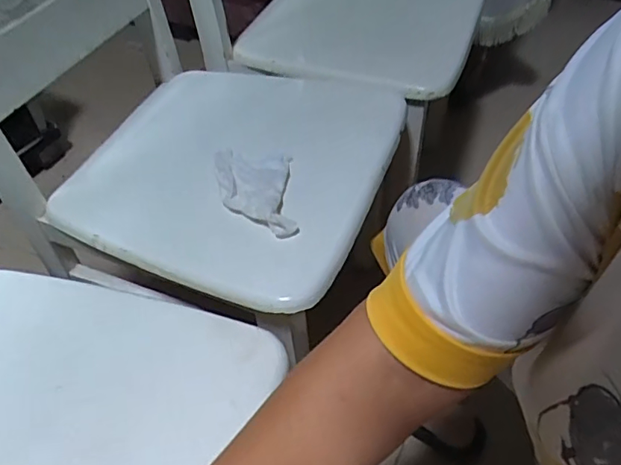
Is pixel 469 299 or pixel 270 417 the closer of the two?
pixel 469 299

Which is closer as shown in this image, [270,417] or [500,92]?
[270,417]

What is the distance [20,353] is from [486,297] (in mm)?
459

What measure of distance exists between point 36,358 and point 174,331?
13.5cm

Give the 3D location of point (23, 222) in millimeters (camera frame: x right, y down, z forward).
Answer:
(-394, -14, 722)

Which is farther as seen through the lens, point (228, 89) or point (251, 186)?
point (228, 89)

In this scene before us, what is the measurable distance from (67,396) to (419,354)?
0.371 m

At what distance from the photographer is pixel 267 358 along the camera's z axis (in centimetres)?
51.4

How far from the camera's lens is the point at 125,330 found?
55.6 cm

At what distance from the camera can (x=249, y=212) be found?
636mm

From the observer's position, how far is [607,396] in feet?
0.899

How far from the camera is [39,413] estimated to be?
49.6 cm

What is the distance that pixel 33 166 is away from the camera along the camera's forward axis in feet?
4.550

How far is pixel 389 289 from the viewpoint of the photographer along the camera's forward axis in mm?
342

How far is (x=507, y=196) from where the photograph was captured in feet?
0.948

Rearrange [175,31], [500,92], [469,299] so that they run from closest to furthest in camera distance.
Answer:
[469,299] < [500,92] < [175,31]

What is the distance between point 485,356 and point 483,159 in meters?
1.171

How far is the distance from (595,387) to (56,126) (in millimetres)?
1406

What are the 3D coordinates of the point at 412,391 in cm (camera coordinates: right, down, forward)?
(6.4, 10.0, 33.0)

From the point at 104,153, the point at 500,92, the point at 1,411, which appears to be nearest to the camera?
the point at 1,411

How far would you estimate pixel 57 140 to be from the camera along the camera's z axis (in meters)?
1.378

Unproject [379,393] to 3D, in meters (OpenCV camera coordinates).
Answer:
(0.043, 0.100, 0.327)

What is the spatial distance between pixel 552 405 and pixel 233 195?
1.447 ft
